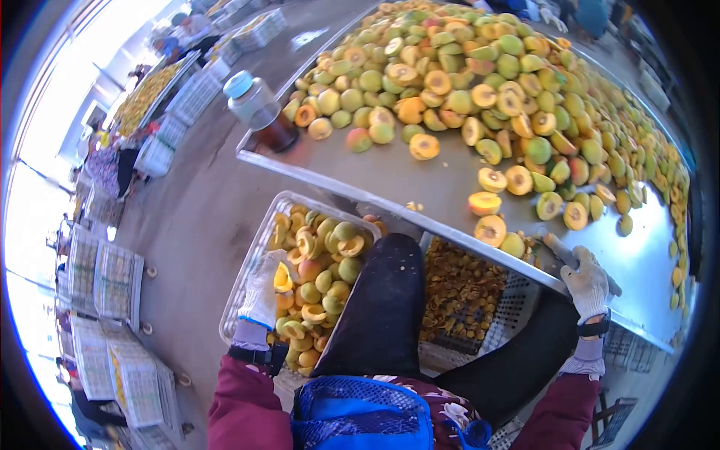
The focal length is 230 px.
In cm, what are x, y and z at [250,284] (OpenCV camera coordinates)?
(-18.1, 10.9, 37.0)

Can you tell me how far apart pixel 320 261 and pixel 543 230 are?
1.848ft

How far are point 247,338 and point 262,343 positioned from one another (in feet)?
0.11

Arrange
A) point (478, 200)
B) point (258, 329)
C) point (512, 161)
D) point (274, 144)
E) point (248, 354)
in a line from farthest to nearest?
1. point (274, 144)
2. point (512, 161)
3. point (478, 200)
4. point (258, 329)
5. point (248, 354)

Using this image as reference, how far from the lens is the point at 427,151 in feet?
1.47

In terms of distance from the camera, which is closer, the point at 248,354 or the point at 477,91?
the point at 248,354

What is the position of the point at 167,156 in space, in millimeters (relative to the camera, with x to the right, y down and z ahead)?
(-1663, -595, 1507)

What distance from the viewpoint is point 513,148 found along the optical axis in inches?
16.48

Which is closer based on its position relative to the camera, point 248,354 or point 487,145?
point 248,354

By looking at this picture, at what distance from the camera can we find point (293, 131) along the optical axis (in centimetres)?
58.7

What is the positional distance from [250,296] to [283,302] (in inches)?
10.55

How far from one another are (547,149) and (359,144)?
0.43 m

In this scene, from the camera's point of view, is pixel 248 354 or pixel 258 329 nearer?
pixel 248 354

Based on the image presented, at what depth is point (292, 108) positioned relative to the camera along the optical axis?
22.86 inches

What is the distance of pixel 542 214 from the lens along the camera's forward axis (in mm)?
352

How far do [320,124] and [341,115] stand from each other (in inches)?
2.44

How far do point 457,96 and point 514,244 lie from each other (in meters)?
0.33

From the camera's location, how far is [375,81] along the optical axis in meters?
0.52

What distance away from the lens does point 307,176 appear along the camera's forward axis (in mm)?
471

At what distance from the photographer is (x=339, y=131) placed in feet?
1.90

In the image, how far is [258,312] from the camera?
344 mm

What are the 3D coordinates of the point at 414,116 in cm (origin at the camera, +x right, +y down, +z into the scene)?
(14.1, -24.6, 47.6)

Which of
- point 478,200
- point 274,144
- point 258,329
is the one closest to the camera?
point 258,329
